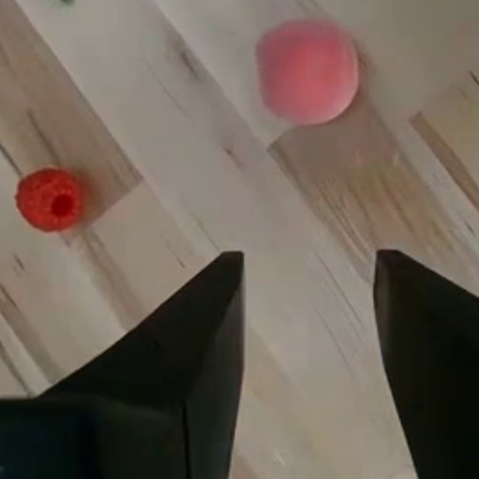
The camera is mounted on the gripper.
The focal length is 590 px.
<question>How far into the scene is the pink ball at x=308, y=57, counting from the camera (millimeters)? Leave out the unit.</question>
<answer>172</answer>
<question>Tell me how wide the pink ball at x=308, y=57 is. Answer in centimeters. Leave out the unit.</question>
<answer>3.0</answer>
